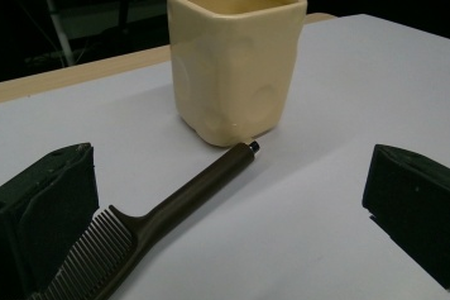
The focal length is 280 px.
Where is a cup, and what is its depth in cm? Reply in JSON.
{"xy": [234, 70], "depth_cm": 18.4}
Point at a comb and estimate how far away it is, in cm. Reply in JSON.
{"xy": [151, 222], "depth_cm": 17.0}
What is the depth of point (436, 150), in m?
0.245
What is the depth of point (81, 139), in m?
0.247
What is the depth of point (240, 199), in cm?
20.1
